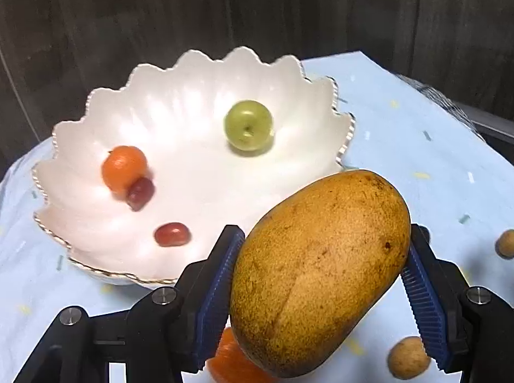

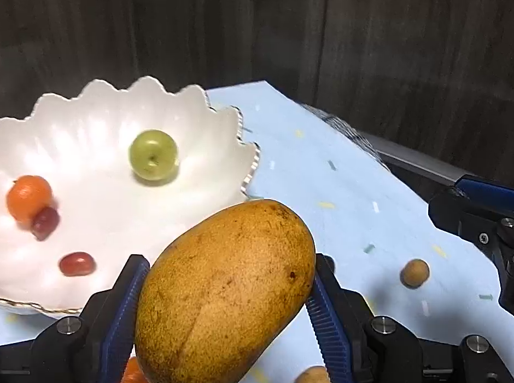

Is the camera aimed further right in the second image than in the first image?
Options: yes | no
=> yes
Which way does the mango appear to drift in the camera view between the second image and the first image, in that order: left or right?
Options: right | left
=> right
